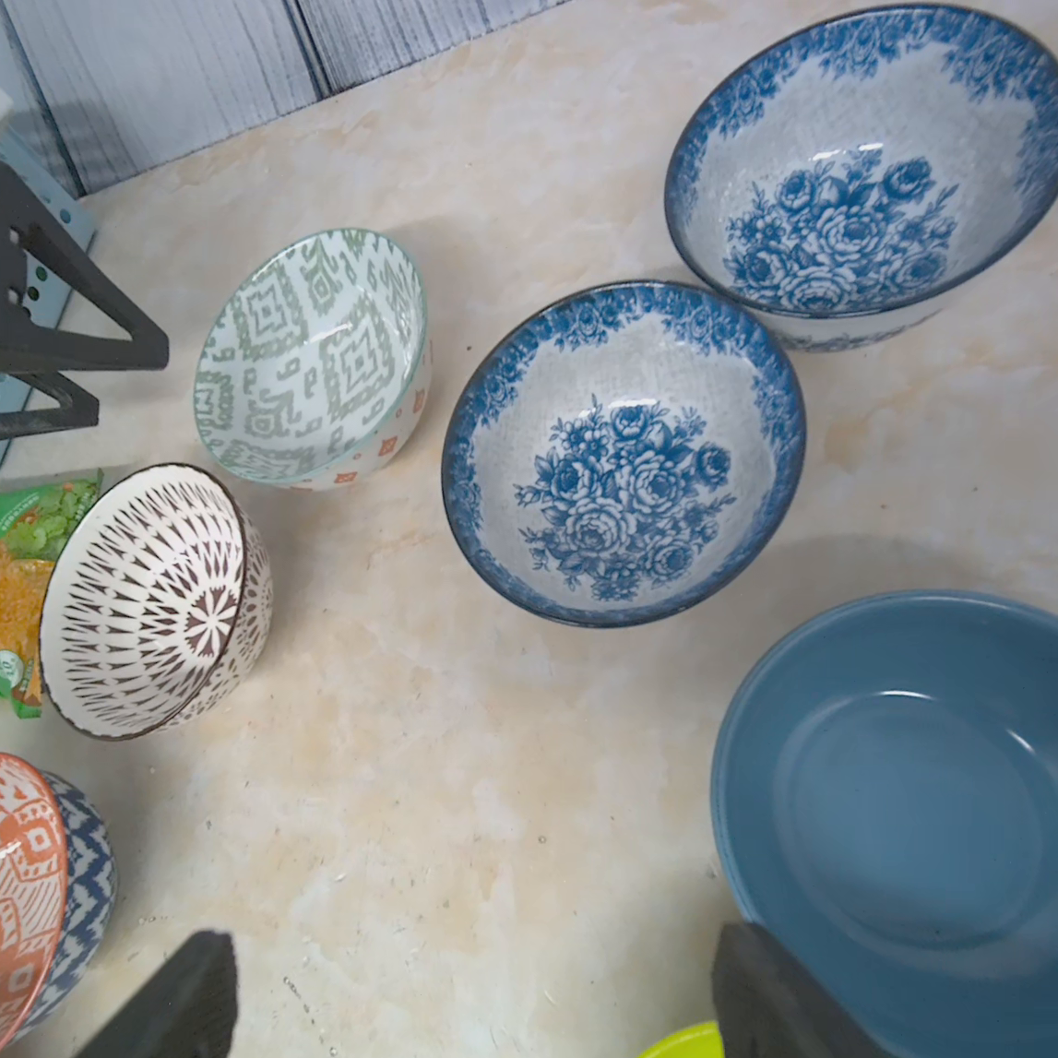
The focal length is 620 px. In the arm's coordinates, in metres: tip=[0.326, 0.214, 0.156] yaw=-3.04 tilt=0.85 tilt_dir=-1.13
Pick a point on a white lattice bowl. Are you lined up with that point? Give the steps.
White lattice bowl: pixel (156, 607)
Where the gripper would land if lowered vertically: (612, 854)
Error right in the image ≈ -0.197 m
Error up in the image ≈ 0.096 m
Image right, in the arm's axes = (cos(yaw), sin(yaw)) = (cos(-3.04), sin(-3.04)) = (-0.995, -0.101)
Image up, in the arm's axes = (-sin(yaw), cos(yaw)) = (0.101, -0.995)
Move = error right · image right + error up · image up = -0.197 · (-0.995, -0.101) + 0.096 · (0.101, -0.995) = (0.206, -0.076) m
New position = tip + move = (0.326, 0.214) + (0.206, -0.076) = (0.532, 0.138) m
Distance to move = √(0.206² + (-0.076)²) = 0.220 m
Lined up (within 0.02 m)? 0.220 ≥ 0.02, so no
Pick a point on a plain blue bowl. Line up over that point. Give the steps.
Plain blue bowl: pixel (986, 838)
Where the gripper would land if lowered vertically: (612, 854)
Error right in the image ≈ 0.111 m
Error up in the image ≈ 0.009 m
Image right, in the arm's axes = (cos(yaw), sin(yaw)) = (cos(-3.04), sin(-3.04)) = (-0.995, -0.101)
Image up, in the arm's axes = (-sin(yaw), cos(yaw)) = (0.101, -0.995)
Move = error right · image right + error up · image up = 0.111 · (-0.995, -0.101) + 0.009 · (0.101, -0.995) = (-0.110, -0.020) m
New position = tip + move = (0.326, 0.214) + (-0.110, -0.020) = (0.216, 0.194) m
Distance to move = √((-0.110)² + (-0.020)²) = 0.112 m
Already lined up (within 0.02 m)? 0.112 ≥ 0.02, so no
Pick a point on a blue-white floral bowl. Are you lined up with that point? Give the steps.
Blue-white floral bowl: pixel (875, 153)
Where the gripper would land if lowered vertically: (612, 854)
Error right in the image ≈ 0.123 m
Error up in the image ≈ 0.248 m
Image right, in the arm's axes = (cos(yaw), sin(yaw)) = (cos(-3.04), sin(-3.04)) = (-0.995, -0.101)
Image up, in the arm's axes = (-sin(yaw), cos(yaw)) = (0.101, -0.995)
Move = error right · image right + error up · image up = 0.123 · (-0.995, -0.101) + 0.248 · (0.101, -0.995) = (-0.097, -0.259) m
New position = tip + move = (0.326, 0.214) + (-0.097, -0.259) = (0.229, -0.045) m
Distance to move = √((-0.097)² + (-0.259)²) = 0.277 m
Lined up (within 0.02 m)? 0.277 ≥ 0.02, so no
